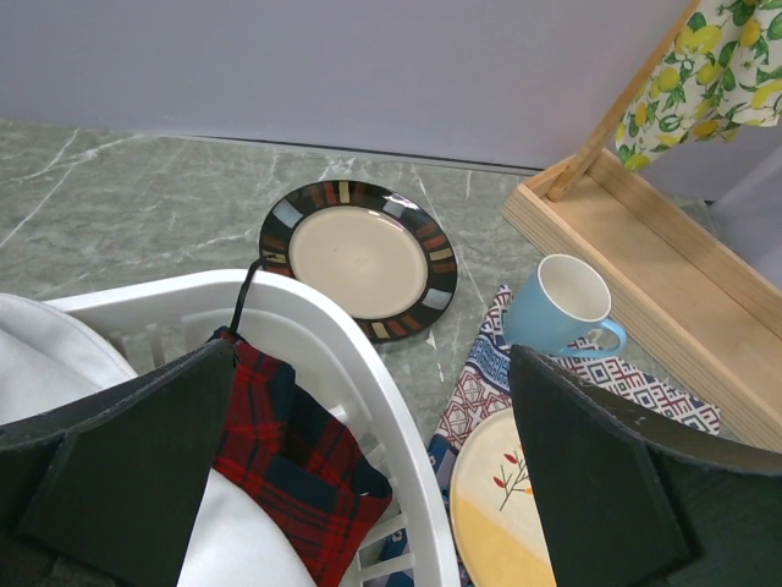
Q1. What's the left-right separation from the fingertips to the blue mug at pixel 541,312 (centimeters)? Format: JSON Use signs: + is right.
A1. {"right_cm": 15.6}

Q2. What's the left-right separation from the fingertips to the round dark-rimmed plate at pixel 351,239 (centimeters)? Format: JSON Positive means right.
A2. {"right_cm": -4.3}

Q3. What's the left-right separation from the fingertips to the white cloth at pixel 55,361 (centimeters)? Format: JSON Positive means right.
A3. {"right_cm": -16.2}

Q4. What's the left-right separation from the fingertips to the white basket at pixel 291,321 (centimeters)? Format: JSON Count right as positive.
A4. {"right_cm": -6.4}

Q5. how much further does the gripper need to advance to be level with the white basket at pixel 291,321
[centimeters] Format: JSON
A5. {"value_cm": 11.7}

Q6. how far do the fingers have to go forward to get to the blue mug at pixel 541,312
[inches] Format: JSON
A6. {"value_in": 8.4}

